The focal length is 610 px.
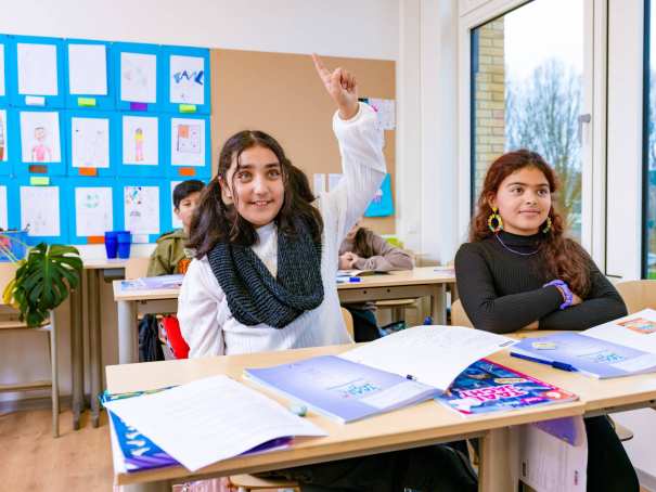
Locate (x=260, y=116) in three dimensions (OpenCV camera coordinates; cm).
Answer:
(-45, -86, 402)

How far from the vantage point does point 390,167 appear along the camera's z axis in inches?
171

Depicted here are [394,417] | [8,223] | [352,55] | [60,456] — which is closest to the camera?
[394,417]

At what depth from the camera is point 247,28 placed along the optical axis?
13.0 ft

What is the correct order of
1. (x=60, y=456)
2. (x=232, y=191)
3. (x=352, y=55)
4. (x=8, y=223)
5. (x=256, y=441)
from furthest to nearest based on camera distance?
(x=352, y=55) > (x=8, y=223) > (x=60, y=456) > (x=232, y=191) > (x=256, y=441)

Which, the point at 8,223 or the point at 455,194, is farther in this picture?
the point at 455,194

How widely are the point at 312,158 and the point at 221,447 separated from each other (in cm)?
351

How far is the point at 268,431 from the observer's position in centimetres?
77

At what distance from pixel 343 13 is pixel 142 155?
169 cm

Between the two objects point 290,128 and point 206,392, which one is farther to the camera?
point 290,128

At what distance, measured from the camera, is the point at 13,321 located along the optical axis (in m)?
3.25

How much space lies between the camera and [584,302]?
1.62 metres

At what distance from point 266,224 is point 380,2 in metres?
3.23

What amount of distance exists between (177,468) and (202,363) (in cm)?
55

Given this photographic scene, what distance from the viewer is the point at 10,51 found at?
352cm

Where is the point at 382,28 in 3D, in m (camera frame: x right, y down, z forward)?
(0.38, -1.54, 4.29)

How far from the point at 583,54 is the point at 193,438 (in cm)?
289

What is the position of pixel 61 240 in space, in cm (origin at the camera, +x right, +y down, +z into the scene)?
(-161, -4, 367)

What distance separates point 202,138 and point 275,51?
0.77m

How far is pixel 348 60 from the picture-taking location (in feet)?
13.8

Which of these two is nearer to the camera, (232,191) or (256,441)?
(256,441)

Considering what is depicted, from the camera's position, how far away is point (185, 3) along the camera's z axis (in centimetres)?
384

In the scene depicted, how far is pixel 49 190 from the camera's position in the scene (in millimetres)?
3623
